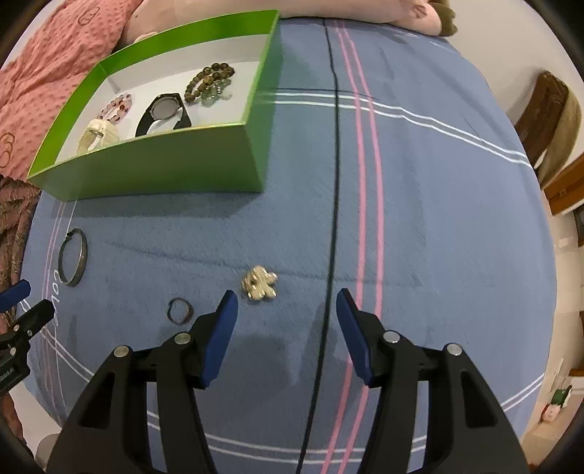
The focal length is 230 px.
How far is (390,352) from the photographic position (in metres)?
0.07

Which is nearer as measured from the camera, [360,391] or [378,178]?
[360,391]

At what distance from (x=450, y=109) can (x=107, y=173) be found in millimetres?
370

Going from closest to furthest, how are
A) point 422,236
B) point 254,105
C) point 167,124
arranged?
point 254,105
point 422,236
point 167,124

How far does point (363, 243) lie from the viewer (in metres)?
0.15

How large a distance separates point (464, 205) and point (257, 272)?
190 millimetres

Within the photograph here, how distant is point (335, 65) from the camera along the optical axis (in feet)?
0.69

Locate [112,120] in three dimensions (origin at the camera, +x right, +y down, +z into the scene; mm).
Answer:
(-233, -156, 199)

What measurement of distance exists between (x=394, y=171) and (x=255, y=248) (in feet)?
0.42

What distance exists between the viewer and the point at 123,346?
6.2cm

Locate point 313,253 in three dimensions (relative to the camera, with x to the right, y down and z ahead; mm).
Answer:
(17, 10, 153)

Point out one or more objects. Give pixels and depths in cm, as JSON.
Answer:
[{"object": "silver brooch", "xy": [260, 282], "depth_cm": 14.3}, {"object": "bed", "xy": [438, 218], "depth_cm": 15.7}]

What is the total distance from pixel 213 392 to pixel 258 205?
14.3 cm

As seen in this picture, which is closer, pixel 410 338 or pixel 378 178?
pixel 410 338

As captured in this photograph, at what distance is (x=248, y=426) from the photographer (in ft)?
0.39

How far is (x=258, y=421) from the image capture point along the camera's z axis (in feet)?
0.39

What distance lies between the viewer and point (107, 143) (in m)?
0.17

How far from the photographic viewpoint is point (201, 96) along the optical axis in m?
0.19
